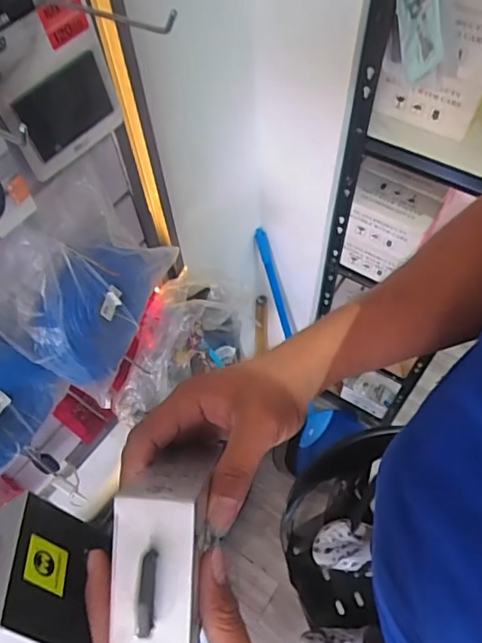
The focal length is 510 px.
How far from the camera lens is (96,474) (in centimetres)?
104.0

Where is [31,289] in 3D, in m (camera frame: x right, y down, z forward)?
(-0.235, -0.036, 0.561)

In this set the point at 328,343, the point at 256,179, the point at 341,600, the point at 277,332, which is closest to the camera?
the point at 328,343

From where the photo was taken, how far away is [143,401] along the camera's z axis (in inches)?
33.14

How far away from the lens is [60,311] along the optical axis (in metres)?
0.570

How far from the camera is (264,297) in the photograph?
1.385 m

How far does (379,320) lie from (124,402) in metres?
0.577

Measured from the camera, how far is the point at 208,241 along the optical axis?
112.7cm

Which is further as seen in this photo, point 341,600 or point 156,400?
point 341,600

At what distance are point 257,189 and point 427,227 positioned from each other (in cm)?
33.6

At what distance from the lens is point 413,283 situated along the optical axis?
355mm

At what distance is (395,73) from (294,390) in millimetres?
577

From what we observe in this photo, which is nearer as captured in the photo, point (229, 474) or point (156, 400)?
point (229, 474)

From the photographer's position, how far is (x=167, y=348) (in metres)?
0.812

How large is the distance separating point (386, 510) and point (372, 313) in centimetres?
13.6

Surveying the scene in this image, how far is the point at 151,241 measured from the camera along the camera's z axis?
0.766 meters

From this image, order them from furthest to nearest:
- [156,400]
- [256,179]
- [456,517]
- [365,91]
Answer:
[256,179]
[156,400]
[365,91]
[456,517]

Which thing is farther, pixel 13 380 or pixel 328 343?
pixel 13 380

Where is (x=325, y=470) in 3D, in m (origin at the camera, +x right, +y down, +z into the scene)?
(0.177, 0.312, 1.067)

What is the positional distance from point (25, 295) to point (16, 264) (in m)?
0.038

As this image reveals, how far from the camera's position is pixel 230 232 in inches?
44.31

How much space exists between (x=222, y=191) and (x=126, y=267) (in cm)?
45.1

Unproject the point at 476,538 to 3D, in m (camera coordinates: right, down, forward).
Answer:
(0.102, 0.094, 0.224)
